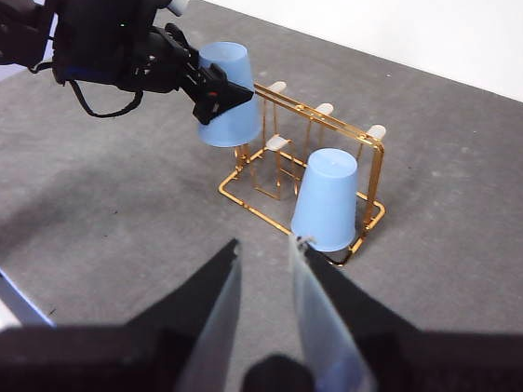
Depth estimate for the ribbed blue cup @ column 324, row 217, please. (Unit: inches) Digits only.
18.9

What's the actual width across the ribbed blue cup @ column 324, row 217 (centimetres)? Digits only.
6.7

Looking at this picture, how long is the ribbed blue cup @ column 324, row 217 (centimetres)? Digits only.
12.4

